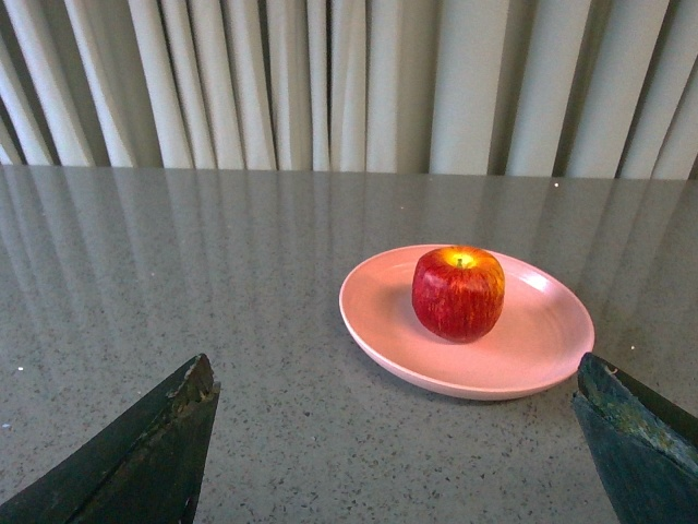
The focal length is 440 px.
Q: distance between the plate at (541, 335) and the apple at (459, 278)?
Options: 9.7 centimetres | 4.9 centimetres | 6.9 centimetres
9.7 centimetres
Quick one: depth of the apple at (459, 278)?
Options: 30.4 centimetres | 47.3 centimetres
30.4 centimetres
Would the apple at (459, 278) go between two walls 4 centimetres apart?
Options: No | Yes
No
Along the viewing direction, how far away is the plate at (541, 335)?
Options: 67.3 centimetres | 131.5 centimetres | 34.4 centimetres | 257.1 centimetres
34.4 centimetres
